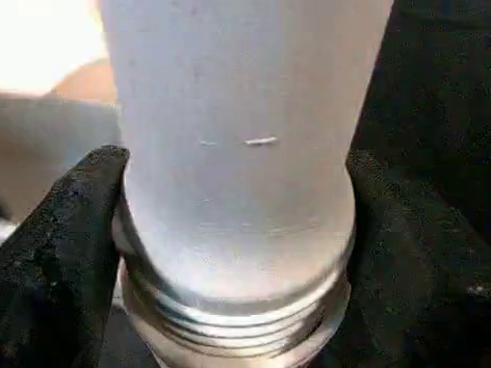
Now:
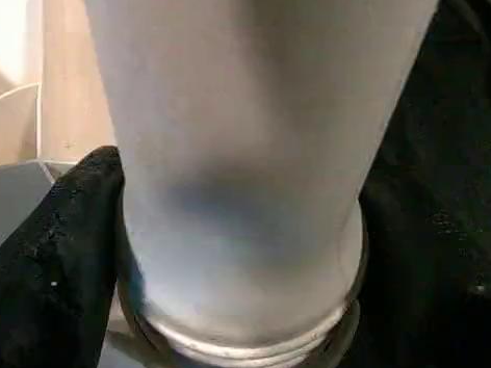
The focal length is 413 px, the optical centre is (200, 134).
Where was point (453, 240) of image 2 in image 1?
on the gripper
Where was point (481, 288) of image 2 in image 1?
on the gripper
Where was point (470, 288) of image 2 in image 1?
on the gripper
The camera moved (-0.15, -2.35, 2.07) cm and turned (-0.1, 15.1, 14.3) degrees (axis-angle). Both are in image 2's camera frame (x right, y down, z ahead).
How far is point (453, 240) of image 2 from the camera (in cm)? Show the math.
Match in image 1: it moves with the camera, so can't triangulate
Estimated depth ≈ 6.7 cm
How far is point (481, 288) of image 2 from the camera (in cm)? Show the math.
Match in image 1: it moves with the camera, so can't triangulate
Estimated depth ≈ 5.9 cm
